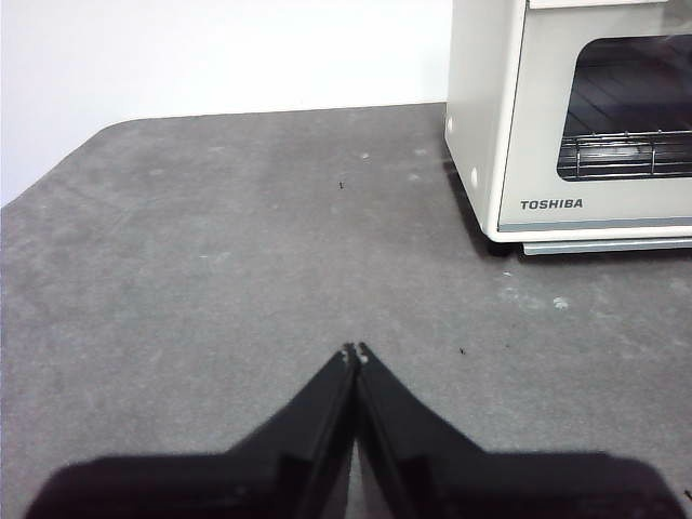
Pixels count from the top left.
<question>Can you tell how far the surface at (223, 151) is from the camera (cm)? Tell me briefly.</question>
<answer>Along the camera's viewing axis, the surface at (223, 151) is 60.8 cm out.</answer>
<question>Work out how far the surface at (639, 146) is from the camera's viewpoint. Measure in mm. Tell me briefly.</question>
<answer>The surface at (639, 146) lies at roughly 420 mm from the camera.</answer>
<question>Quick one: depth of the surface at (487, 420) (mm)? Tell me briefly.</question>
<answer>The camera sees the surface at (487, 420) at a depth of 255 mm.</answer>
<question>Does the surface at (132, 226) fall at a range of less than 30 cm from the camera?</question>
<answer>No</answer>
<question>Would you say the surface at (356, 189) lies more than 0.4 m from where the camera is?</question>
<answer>Yes</answer>
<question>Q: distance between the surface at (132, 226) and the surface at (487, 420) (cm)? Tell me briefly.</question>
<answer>Taking depth into account, the surface at (132, 226) and the surface at (487, 420) are 36.0 cm apart.</answer>
